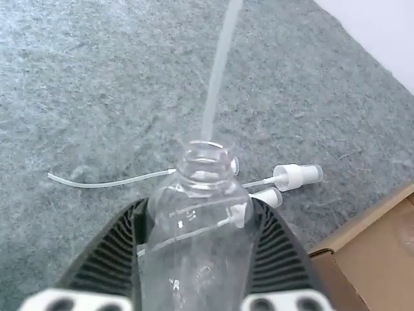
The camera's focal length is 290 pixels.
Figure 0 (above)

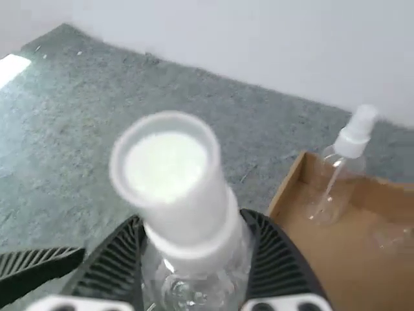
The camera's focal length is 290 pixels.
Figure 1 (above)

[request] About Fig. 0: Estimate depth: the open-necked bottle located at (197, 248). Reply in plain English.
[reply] 0.124m.
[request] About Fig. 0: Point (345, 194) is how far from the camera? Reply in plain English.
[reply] Roughly 0.309m from the viewpoint.
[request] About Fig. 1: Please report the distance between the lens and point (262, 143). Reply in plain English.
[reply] Depth: 0.425m.
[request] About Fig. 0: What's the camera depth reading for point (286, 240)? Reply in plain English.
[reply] Somewhere near 0.100m.
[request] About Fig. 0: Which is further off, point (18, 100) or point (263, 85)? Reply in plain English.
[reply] Point (263, 85), by depth.
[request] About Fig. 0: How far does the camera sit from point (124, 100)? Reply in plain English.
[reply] It's about 0.286m away.
